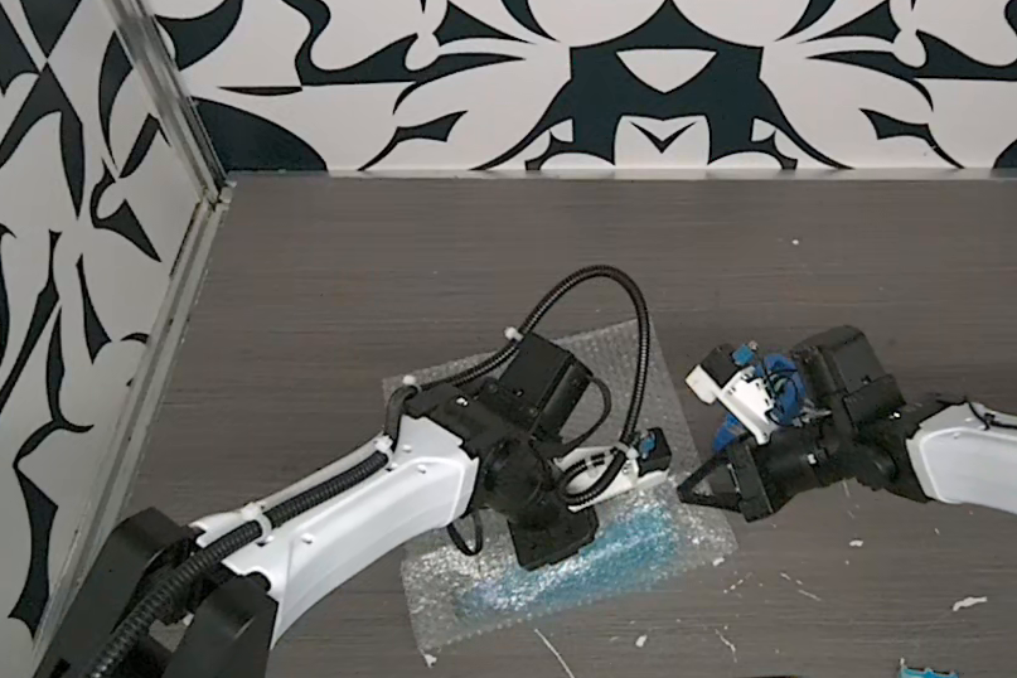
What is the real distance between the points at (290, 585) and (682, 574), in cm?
48.0
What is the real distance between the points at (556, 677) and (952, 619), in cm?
36.5
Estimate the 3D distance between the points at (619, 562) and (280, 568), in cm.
43.6
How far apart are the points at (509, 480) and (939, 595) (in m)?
0.469
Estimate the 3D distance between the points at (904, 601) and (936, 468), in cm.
28.3
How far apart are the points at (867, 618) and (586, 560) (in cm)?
26.7
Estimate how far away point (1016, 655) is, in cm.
86.7
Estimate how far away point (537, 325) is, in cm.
72.6
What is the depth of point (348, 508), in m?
0.527
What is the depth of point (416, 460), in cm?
58.0
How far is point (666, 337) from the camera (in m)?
1.054
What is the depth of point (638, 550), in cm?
86.3
